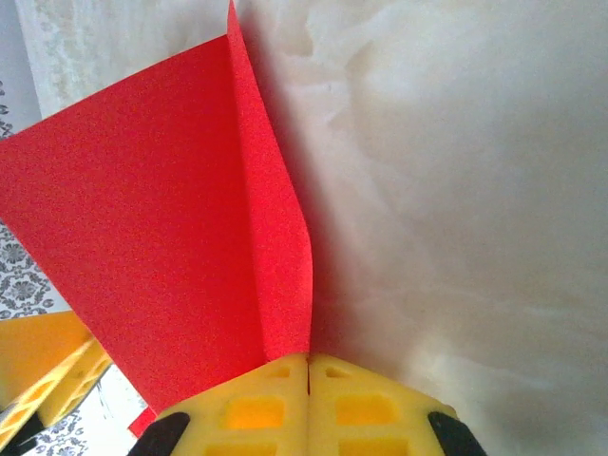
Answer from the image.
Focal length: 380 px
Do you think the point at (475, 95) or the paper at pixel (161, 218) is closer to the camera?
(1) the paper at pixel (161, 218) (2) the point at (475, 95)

(2) the point at (475, 95)

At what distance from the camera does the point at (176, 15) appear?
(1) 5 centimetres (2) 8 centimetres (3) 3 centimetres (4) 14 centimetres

(4) 14 centimetres

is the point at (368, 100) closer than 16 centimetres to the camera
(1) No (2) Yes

(2) Yes

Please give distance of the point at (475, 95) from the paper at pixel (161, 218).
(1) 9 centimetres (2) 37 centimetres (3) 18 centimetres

(1) 9 centimetres

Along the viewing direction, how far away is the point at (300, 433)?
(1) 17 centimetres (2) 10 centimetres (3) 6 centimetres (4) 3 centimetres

(3) 6 centimetres

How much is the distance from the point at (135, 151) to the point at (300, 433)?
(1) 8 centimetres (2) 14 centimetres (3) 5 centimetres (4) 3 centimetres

(1) 8 centimetres

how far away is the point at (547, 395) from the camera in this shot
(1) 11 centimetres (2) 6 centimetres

(2) 6 centimetres

